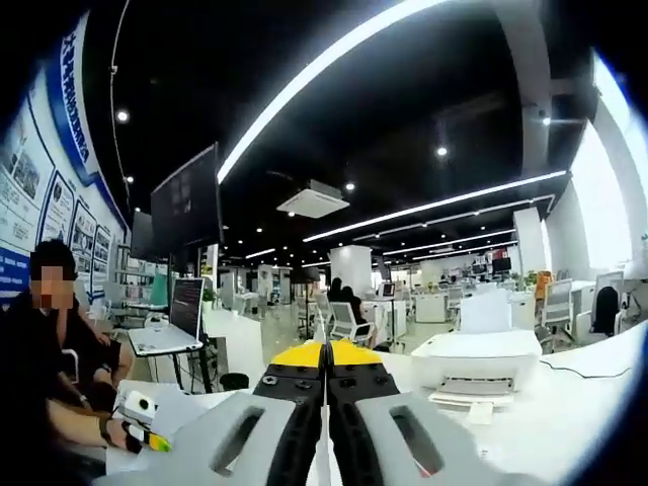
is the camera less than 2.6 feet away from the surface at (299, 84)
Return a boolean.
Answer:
false
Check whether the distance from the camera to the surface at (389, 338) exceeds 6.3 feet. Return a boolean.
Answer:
true
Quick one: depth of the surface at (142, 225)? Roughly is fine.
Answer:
4 feet
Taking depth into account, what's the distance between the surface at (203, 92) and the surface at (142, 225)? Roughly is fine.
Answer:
5 feet
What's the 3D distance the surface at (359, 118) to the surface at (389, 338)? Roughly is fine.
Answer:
12 feet
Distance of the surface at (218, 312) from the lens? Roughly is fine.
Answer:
9 feet
